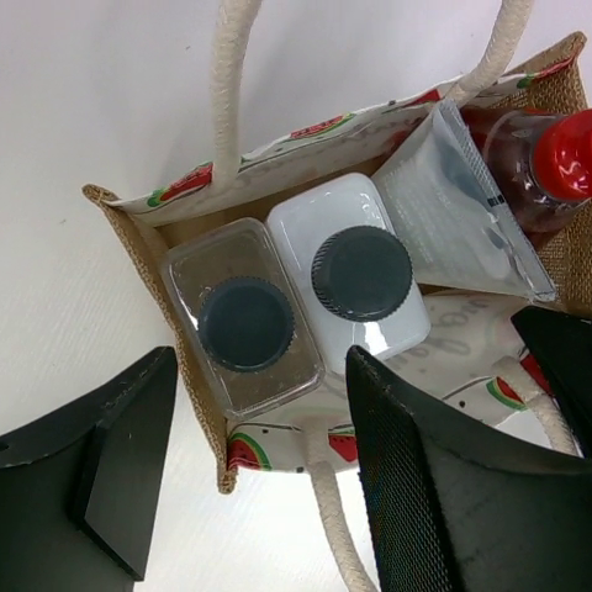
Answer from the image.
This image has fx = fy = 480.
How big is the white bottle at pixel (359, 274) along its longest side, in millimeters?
Roughly 73mm.
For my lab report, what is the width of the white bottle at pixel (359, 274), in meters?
I'd say 0.043m.
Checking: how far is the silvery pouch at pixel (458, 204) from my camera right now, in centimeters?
Depth: 17.1cm.
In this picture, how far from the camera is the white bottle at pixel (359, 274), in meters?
Approximately 0.171m.
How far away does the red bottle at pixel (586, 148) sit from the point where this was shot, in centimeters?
Close to 15.1cm.
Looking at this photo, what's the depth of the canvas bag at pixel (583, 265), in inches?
It's about 8.5in away.
